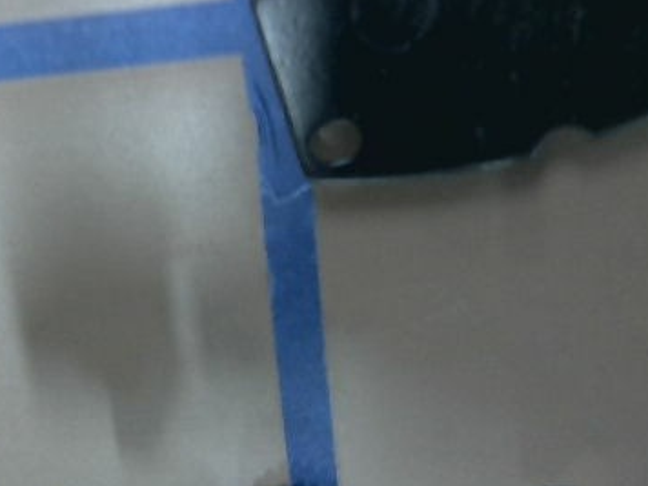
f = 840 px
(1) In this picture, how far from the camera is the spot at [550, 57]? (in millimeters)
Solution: 145
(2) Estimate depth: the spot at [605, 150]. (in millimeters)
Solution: 161
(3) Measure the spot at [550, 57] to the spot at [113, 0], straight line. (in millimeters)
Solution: 77
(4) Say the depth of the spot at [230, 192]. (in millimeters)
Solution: 160
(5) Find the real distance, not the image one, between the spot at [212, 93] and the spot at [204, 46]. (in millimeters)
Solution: 9
